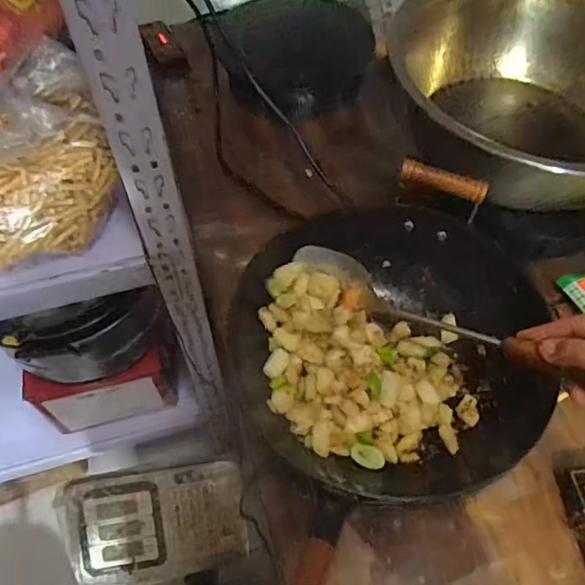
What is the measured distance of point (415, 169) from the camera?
0.62 m

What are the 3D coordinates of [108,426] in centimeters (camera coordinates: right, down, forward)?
(-37.3, 27.1, 109.1)

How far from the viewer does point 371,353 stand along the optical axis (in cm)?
58.6

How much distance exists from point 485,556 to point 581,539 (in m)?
0.11

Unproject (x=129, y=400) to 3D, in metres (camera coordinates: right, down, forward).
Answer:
(-0.328, 0.217, 1.082)

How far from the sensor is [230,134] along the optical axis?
3.131 feet

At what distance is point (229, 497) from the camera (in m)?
0.75

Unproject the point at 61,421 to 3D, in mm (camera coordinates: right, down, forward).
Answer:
(-444, 247, 1032)

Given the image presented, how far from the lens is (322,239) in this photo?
28.67 inches

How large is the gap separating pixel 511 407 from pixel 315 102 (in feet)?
2.19

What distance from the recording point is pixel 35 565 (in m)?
1.33

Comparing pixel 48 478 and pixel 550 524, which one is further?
pixel 48 478

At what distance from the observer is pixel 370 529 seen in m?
0.60

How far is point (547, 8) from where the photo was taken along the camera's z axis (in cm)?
79.9

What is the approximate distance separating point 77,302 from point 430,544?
591 mm

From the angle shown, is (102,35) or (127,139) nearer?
(102,35)

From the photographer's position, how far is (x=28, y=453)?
3.579 feet

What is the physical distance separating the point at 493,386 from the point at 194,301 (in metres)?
0.39

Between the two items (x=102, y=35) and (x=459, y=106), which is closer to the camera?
(x=102, y=35)

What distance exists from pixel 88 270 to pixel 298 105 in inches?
21.26

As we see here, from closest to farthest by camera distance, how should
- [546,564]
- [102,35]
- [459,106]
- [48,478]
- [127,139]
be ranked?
[102,35]
[127,139]
[546,564]
[459,106]
[48,478]

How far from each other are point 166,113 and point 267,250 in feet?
1.35

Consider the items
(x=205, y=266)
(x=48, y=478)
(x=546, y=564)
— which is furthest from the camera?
(x=48, y=478)
